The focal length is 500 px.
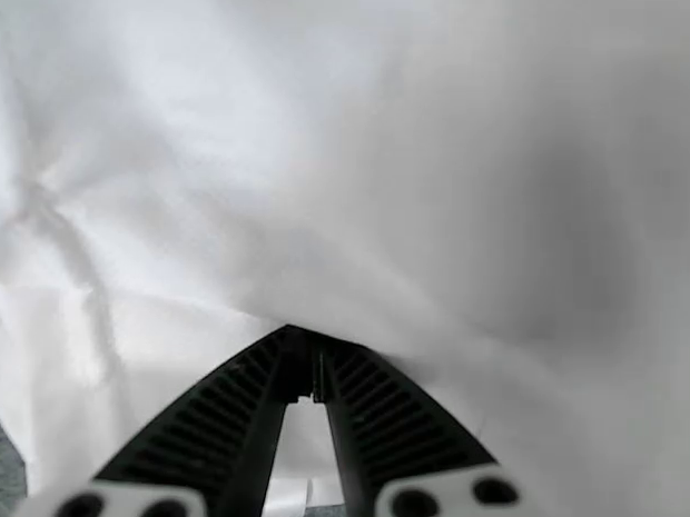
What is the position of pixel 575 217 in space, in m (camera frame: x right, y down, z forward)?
(0.051, -0.009, 0.113)

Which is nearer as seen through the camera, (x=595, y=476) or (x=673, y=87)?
(x=673, y=87)

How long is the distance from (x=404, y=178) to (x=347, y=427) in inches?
2.09

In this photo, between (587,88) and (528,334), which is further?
(528,334)

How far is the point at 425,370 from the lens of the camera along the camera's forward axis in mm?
128

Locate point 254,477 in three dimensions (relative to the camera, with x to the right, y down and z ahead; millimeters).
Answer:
(-17, 40, 94)

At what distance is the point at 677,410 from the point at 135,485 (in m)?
0.134

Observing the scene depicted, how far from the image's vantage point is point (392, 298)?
120 mm

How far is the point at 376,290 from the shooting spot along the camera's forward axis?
11.9 cm

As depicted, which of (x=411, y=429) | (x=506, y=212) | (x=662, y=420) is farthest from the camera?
(x=662, y=420)

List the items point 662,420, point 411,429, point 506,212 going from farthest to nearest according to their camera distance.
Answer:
point 662,420 > point 506,212 > point 411,429

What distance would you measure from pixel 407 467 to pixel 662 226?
7.8 centimetres

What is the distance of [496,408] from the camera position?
133 millimetres

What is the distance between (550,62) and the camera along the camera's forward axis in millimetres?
99

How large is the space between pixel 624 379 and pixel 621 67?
0.259ft

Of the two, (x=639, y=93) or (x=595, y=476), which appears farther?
(x=595, y=476)

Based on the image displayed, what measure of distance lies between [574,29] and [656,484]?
0.430 ft

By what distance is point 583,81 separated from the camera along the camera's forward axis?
100 mm

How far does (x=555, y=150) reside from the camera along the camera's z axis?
0.350ft

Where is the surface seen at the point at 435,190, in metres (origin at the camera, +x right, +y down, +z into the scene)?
(0.020, -0.015, 0.111)

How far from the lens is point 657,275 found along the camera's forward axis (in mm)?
120

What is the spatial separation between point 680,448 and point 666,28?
113mm

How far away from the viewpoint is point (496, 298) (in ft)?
0.389
